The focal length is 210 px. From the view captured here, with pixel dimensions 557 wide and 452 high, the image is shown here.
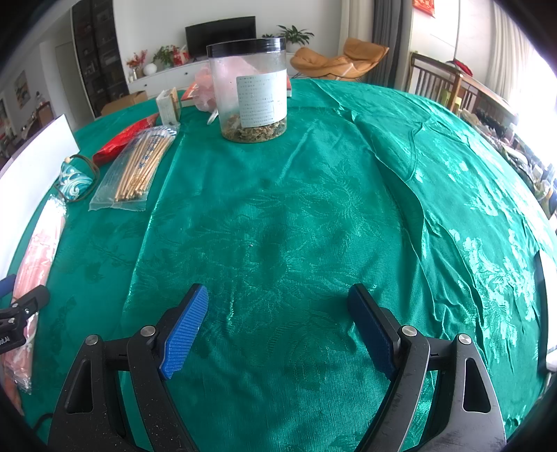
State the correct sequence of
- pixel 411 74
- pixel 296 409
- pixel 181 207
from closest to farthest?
pixel 296 409
pixel 181 207
pixel 411 74

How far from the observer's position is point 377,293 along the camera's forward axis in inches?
4.51

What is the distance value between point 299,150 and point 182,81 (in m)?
2.809

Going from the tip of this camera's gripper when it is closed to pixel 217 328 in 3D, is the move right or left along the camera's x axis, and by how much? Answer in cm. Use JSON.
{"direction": "left", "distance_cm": 3.2}

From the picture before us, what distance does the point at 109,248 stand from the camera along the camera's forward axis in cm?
14.0

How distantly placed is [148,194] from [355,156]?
21.0 cm

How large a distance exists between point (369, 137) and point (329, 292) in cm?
20.4

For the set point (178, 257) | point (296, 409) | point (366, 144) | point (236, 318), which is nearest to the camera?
point (296, 409)

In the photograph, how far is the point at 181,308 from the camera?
3.38 inches

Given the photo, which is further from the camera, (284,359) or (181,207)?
(181,207)

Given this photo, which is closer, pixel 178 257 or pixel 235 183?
pixel 178 257

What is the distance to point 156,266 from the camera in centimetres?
13.0

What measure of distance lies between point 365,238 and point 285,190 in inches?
2.87

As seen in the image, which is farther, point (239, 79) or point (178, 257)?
point (239, 79)

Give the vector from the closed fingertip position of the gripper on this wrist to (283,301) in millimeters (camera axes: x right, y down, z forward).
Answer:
(4, 3, -14)

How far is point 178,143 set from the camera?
23.5 cm

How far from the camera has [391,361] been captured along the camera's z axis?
5.7cm

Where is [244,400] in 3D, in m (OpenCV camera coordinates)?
(-0.015, 0.084, 0.081)

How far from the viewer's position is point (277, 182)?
0.585 ft

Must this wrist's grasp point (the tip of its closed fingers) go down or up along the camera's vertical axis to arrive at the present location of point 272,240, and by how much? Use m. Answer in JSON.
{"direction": "up", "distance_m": 0.030}

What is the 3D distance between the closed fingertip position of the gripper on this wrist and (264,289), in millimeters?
12

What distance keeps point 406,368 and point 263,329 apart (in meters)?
0.075

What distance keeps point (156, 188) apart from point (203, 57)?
286.0cm

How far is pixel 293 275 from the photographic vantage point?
0.410 ft

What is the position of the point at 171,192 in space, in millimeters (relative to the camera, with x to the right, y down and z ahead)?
(-94, -34, 176)

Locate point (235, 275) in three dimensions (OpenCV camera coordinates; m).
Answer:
(-0.024, 0.027, 0.126)

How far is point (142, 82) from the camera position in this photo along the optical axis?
6.309 ft
